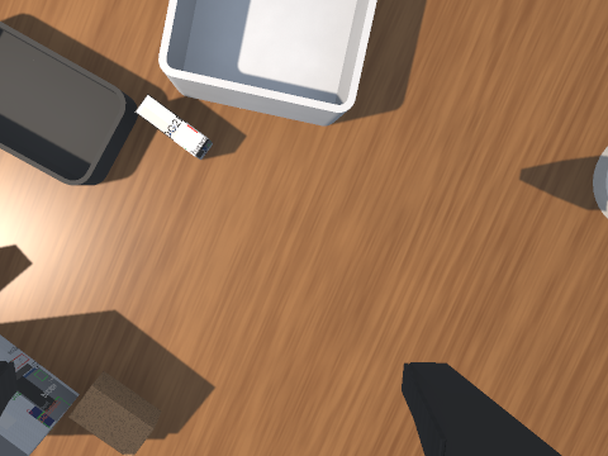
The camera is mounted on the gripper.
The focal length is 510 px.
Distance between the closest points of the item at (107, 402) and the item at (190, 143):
20.6 cm
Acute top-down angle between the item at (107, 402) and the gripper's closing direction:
36 degrees
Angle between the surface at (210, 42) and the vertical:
90 degrees
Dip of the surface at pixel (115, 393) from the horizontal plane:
89 degrees
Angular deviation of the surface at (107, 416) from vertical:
90 degrees
